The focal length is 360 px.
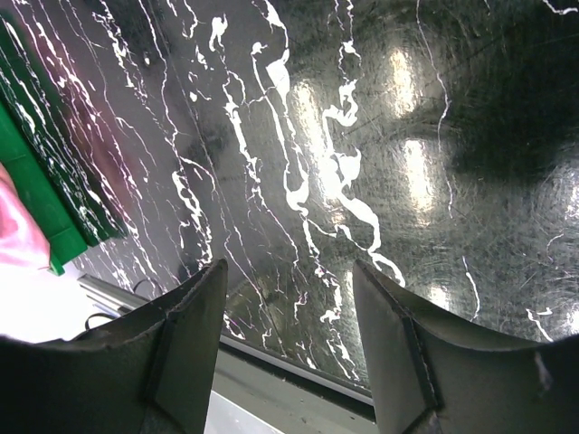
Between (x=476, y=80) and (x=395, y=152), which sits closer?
(x=476, y=80)

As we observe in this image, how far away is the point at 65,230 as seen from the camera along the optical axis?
1.839ft

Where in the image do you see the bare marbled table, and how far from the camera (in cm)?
(362, 136), 18.0 cm

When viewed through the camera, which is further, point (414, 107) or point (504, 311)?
point (504, 311)

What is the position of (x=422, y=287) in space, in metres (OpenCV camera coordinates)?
(0.076, 0.039, 0.206)

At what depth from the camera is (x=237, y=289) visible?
347 mm

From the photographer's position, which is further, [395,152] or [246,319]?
[246,319]

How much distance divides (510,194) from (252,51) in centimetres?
14.9

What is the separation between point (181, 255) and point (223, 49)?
240mm

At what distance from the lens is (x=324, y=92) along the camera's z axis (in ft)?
0.594

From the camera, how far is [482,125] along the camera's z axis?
0.473ft

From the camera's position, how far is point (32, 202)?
52.6 centimetres

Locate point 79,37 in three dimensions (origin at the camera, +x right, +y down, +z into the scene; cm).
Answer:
(-17.9, -15.4, 29.3)

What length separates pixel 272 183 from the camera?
23.9cm

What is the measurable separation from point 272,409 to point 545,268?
0.383 metres

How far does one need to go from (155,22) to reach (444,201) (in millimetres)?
212

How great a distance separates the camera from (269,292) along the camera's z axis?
1.025 ft

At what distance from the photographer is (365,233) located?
21.2cm
